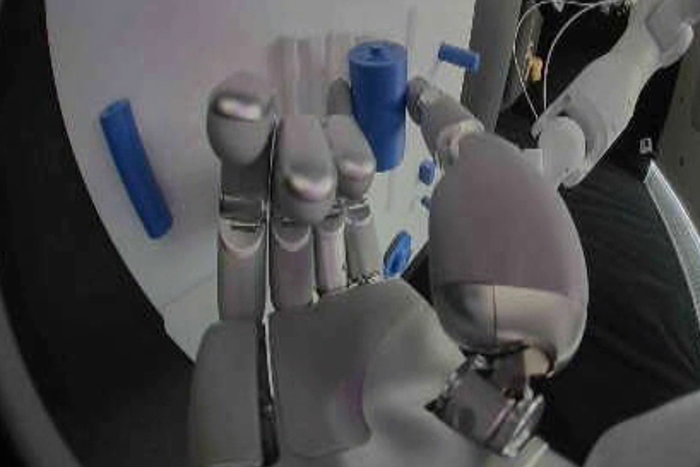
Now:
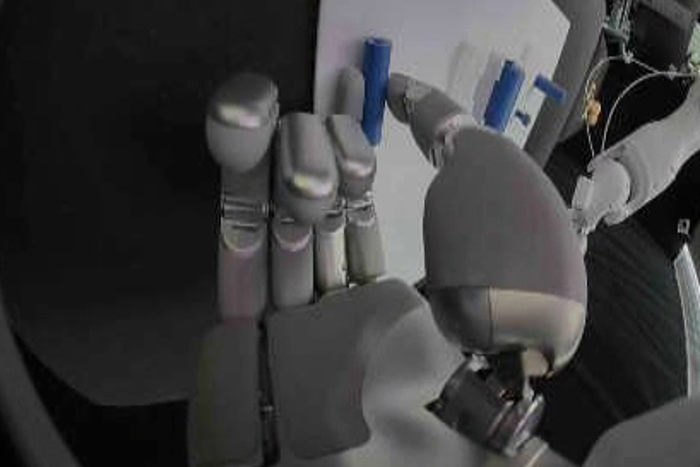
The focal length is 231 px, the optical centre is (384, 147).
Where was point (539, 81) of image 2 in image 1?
[444, 51]
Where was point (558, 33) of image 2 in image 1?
out of view
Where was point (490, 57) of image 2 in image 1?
[344, 43]
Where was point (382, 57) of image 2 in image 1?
[125, 117]
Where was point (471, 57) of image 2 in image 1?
[306, 53]
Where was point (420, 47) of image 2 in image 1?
[204, 72]
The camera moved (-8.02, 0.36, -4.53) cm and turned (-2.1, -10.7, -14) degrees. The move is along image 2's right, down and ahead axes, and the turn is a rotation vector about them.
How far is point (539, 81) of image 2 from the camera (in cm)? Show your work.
In image 1: (444, 51)
Lens distortion: too large to triangulate
Depth by eye: about 25.4 cm
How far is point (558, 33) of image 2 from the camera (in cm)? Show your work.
In image 1: out of view, so can't triangulate
Depth by eye: about 26.9 cm
